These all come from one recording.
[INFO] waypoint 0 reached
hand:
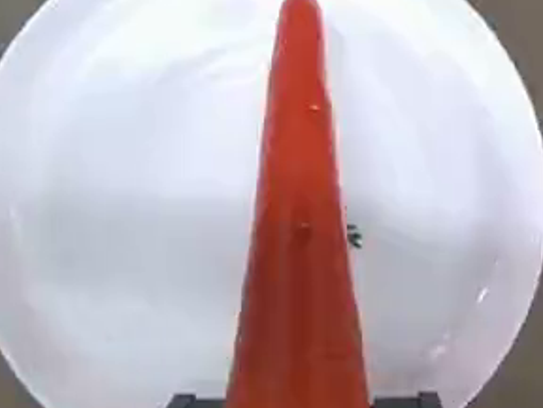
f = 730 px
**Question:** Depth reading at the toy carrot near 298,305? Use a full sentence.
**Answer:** Along the camera's viewing axis, the toy carrot near 298,305 is 135 mm out.

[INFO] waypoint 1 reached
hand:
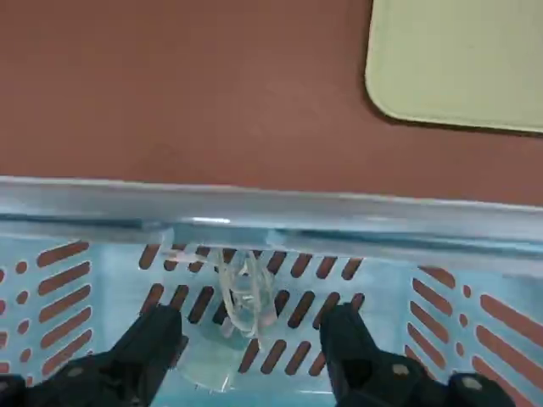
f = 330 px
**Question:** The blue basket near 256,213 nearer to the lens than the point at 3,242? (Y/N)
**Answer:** Y.

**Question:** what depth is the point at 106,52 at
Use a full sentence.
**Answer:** The point at 106,52 is at a depth of 256 mm.

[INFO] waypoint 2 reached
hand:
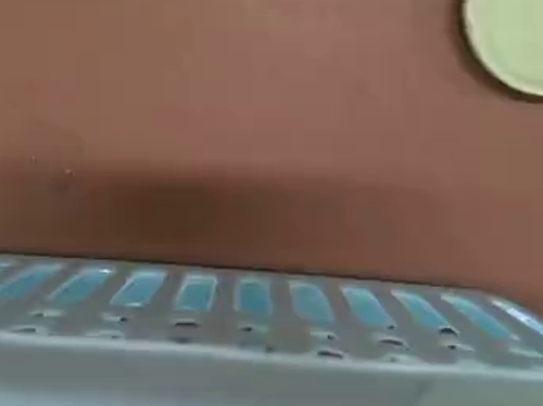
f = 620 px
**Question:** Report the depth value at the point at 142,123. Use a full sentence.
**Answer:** Measured from the camera, the point at 142,123 is 242 mm away.

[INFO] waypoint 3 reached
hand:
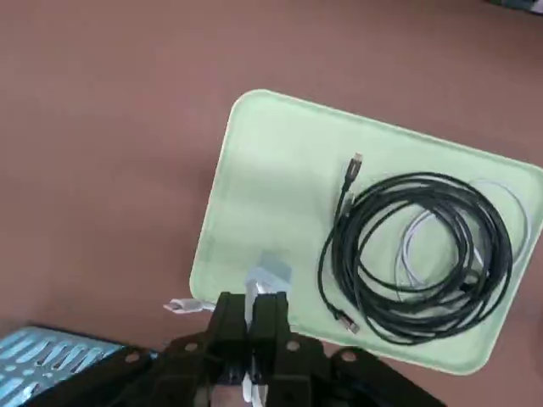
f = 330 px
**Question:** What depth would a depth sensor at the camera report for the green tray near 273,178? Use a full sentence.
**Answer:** The scene depth at the green tray near 273,178 is 381 mm.

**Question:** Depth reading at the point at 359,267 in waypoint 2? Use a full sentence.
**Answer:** The point at 359,267 in waypoint 2 sits 255 mm from the camera.

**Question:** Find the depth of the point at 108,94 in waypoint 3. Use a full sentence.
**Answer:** The camera sees the point at 108,94 in waypoint 3 at a depth of 371 mm.

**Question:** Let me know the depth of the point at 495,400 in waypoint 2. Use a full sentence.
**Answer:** The point at 495,400 in waypoint 2 has a depth from the camera of 85 mm.

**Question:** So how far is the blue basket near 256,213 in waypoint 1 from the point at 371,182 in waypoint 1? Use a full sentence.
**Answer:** distance from the blue basket near 256,213 in waypoint 1 to the point at 371,182 in waypoint 1 is roughly 194 mm

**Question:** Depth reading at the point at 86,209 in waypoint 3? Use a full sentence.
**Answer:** The distance between the lens and the point at 86,209 in waypoint 3 is 391 mm.

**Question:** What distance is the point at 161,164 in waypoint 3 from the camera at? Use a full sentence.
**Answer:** The camera sees the point at 161,164 in waypoint 3 at a depth of 381 mm.

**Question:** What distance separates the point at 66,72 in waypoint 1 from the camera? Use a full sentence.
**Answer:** Seen from the camera, the point at 66,72 in waypoint 1 lies at a depth of 259 mm.

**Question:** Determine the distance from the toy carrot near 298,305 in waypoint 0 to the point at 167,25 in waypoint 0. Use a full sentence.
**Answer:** The real-world distance between the toy carrot near 298,305 in waypoint 0 and the point at 167,25 in waypoint 0 is approximately 128 mm.

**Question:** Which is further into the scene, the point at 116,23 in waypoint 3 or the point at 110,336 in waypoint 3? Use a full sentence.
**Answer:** Of the point at 116,23 in waypoint 3 and the point at 110,336 in waypoint 3, the more remote from the camera is the point at 110,336 in waypoint 3.

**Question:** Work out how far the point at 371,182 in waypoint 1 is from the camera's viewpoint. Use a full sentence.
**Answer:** The range from the camera to the point at 371,182 in waypoint 1 is 270 mm.

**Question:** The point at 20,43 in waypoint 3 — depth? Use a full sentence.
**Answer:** The depth of the point at 20,43 in waypoint 3 is 365 mm.

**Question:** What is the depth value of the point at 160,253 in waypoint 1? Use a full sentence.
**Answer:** From where the picture was taken, the point at 160,253 in waypoint 1 is about 281 mm away.

